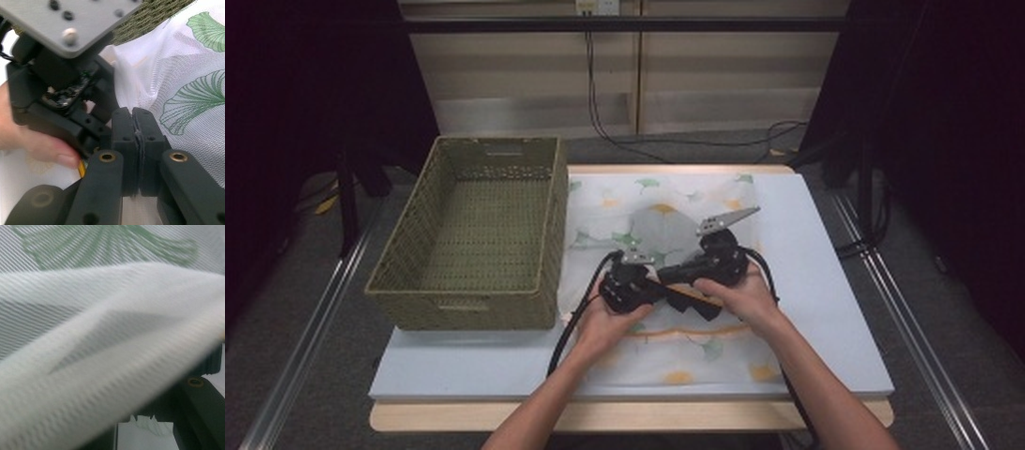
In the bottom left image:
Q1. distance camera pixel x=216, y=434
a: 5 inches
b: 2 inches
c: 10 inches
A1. b

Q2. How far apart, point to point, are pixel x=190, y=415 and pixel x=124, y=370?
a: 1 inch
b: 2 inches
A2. a

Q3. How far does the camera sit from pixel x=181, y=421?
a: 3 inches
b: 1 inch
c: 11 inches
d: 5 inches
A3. a

